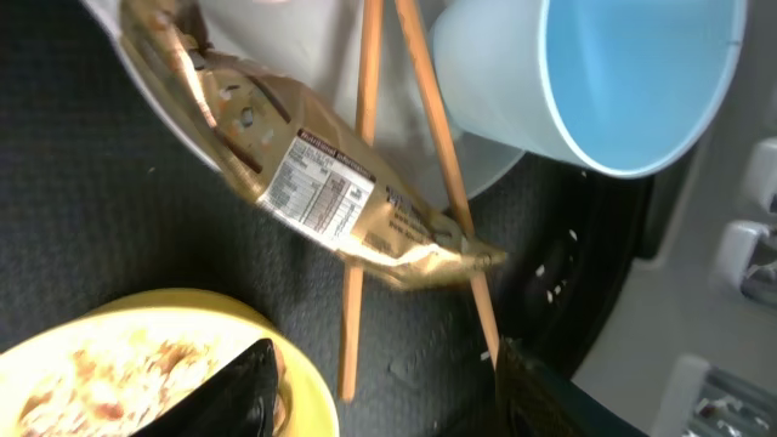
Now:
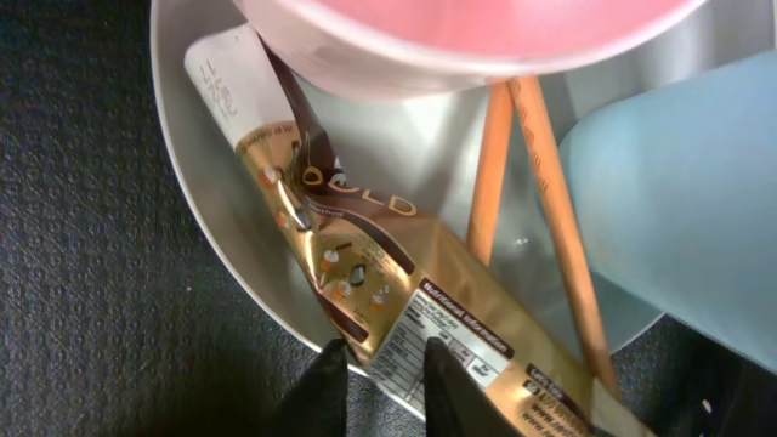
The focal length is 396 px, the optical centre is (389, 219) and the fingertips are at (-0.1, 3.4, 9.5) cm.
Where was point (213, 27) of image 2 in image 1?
out of view
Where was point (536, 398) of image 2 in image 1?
[396, 209]
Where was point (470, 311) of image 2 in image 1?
[340, 149]
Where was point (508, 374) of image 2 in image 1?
[375, 193]
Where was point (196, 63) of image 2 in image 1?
out of view
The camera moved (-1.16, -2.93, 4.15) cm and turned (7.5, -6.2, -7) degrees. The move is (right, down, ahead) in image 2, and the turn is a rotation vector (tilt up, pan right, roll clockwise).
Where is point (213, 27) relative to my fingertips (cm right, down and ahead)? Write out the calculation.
Match in image 1: out of view, so can't triangulate
Depth ≈ 9.9 cm
Right of the camera = (x - centre x) · depth / focal length = (213 - 389) · 9.9 / 396 = -4.4 cm
Down from the camera = (y - centre y) · depth / focal length = (27 - 219) · 9.9 / 396 = -4.8 cm
From the fingertips = (right, down, depth) - fingertips = (-4.4, -4.8, 9.9) - (-0.1, 3.4, 9.5) = (-4.3, -8.2, 0.4) cm
Would closing now pinch that exact spot? no
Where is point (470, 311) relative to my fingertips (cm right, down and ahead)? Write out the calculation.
Match in image 1: (340, 149)
Lens distortion: small
Without the rotation = (340, 149) rotated by (-7.5, 6.2, 7) degrees = (389, 199)
Disparity in y = 199 - 311 = -112 px
Pixels from centre = 199 - 219 = -20 px
Depth = (focal length · move down - pixels from centre · move ahead) / disparity = (396 · (-2.93) - (-20) · 4.15) / (-112) = (-1160.28 - (-83)) / (-112) = -1077.28 / (-112) = 9.6 cm
Right of the camera = (x - centre x) · depth / focal length = (470 - 389) · 9.6 / 396 = 2.0 cm
Down from the camera = (y - centre y) · depth / focal length = (311 - 219) · 9.6 / 396 = 2.2 cm
From the fingertips = (right, down, depth) - fingertips = (2.0, 2.2, 9.6) - (-0.1, 3.4, 9.5) = (2.1, -1.2, 0.1) cm
Would closing now pinch that exact spot? maybe
